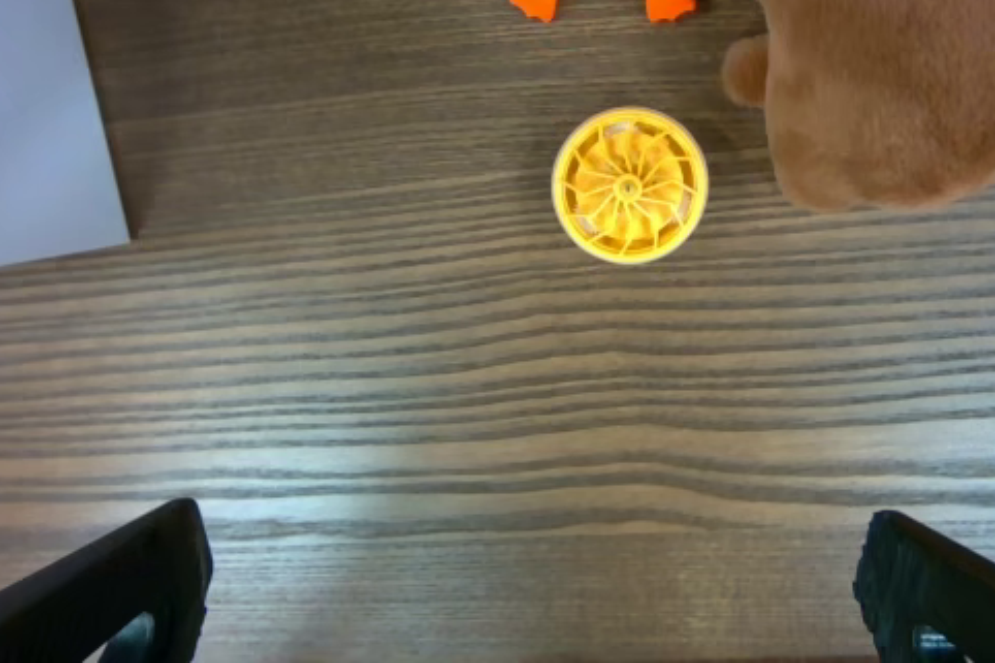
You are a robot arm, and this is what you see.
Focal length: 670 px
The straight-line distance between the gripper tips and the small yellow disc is 148 millimeters.
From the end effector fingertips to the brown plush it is 141 millimeters.
